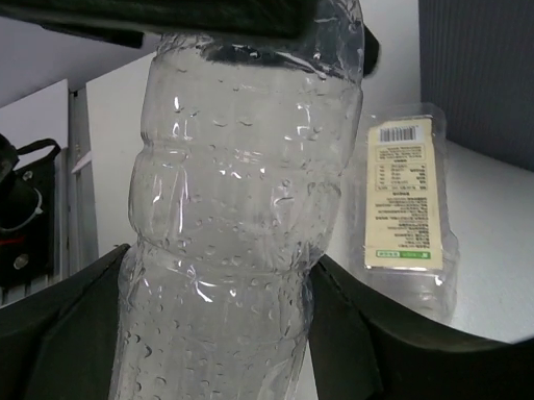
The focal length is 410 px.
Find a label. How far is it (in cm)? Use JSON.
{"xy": [404, 239], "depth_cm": 28.9}
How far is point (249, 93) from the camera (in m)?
0.104
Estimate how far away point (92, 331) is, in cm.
10.4
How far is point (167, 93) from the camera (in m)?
0.109
